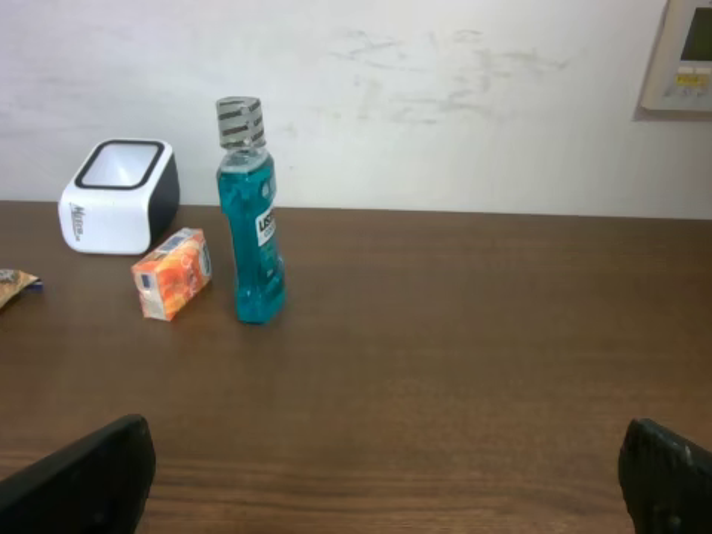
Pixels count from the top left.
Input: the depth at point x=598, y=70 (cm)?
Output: 53 cm
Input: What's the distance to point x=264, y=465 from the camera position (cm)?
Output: 29 cm
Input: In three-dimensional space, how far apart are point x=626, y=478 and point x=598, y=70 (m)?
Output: 0.56 m
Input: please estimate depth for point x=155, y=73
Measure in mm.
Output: 557 mm
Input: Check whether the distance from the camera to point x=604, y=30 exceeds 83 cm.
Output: Nope
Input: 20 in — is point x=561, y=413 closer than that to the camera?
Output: Yep
